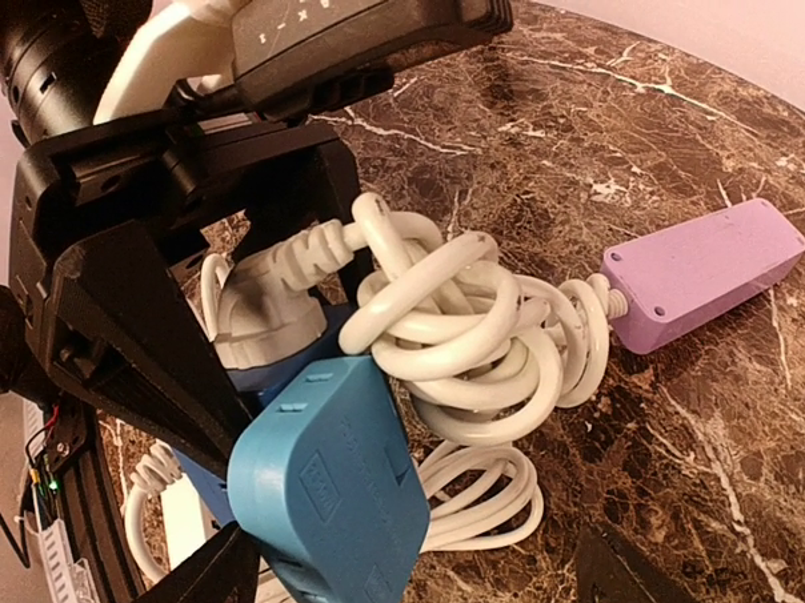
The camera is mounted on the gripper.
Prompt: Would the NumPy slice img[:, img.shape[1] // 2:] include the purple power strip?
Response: Yes

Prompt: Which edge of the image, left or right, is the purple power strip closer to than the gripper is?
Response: Right

